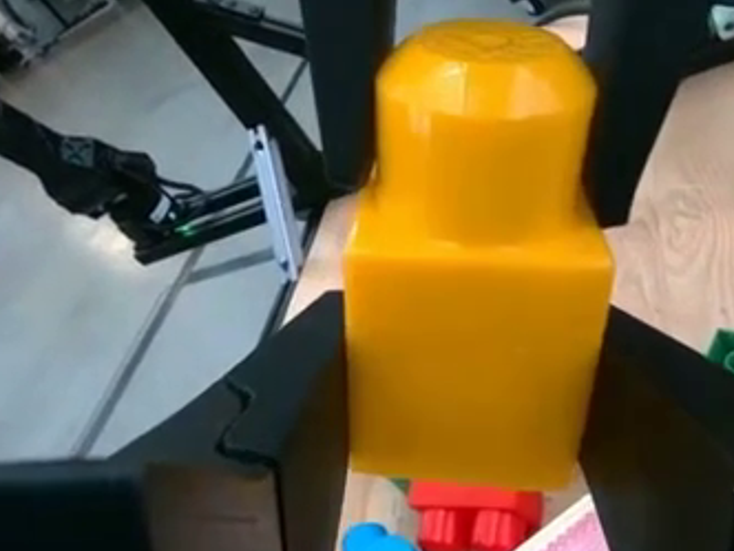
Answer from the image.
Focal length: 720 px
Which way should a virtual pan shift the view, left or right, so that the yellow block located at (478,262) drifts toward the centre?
right
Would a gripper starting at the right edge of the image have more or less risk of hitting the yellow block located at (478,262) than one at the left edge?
more
